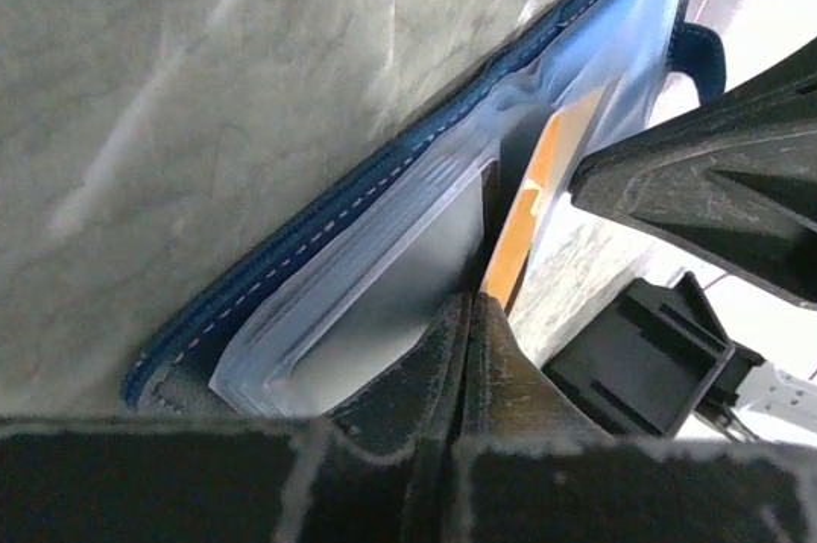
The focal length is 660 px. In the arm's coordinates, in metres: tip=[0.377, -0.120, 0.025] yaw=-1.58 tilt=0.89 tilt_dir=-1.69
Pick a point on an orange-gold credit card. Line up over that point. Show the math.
Orange-gold credit card: pixel (564, 134)
Where the gripper would land: (442, 281)
Error right in the image ≈ 0.044 m
Error up in the image ≈ 0.015 m
Image right, in the arm's axes = (cos(yaw), sin(yaw)) = (cos(-1.58), sin(-1.58)) = (-0.009, -1.000)
Image up, in the arm's axes = (-sin(yaw), cos(yaw)) = (1.000, -0.009)
Move = error right × image right + error up × image up = 0.044 × (-0.009, -1.000) + 0.015 × (1.000, -0.009) = (0.015, -0.044) m
New position = tip + move = (0.377, -0.120) + (0.015, -0.044) = (0.392, -0.164) m
Distance to move = √(0.015² + (-0.044)²) = 0.046 m
Lined up already (within 0.02 m)? 0.046 ≥ 0.02, so no
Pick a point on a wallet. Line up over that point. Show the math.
Wallet: pixel (421, 232)
Where the gripper would land: (442, 281)
Error right in the image ≈ -0.003 m
Error up in the image ≈ 0.024 m
Image right, in the arm's axes = (cos(yaw), sin(yaw)) = (cos(-1.58), sin(-1.58)) = (-0.009, -1.000)
Image up, in the arm's axes = (-sin(yaw), cos(yaw)) = (1.000, -0.009)
Move = error right × image right + error up × image up = -0.003 × (-0.009, -1.000) + 0.024 × (1.000, -0.009) = (0.024, 0.003) m
New position = tip + move = (0.377, -0.120) + (0.024, 0.003) = (0.401, -0.117) m
Distance to move = √(0.024² + 0.003²) = 0.024 m
Lined up already (within 0.02 m)? 0.024 ≥ 0.02, so no
